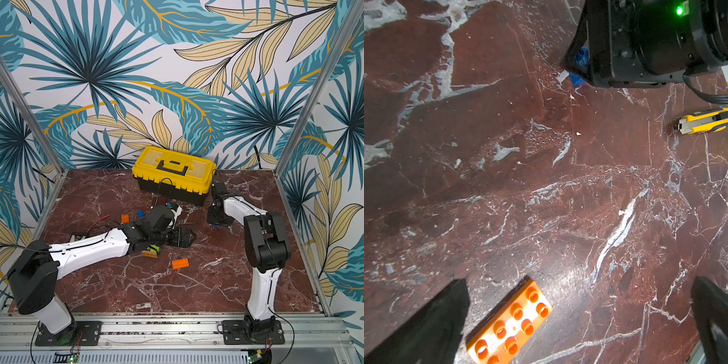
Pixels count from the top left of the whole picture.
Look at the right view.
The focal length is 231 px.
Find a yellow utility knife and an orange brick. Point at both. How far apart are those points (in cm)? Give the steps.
Yellow utility knife: at (706, 119), depth ≈ 37.7 cm
Orange brick: at (508, 323), depth ≈ 18.6 cm
Gap in the image plane ≈ 32.1 cm
Depth gap = 37.7 − 18.6 = 19.1 cm
Total distance = √(gap in the image plane² + depth gap²) = √(32.1² + 19.1²) = 37.4 cm
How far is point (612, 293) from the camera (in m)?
0.252
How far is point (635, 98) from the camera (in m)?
0.318
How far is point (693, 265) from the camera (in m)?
0.326
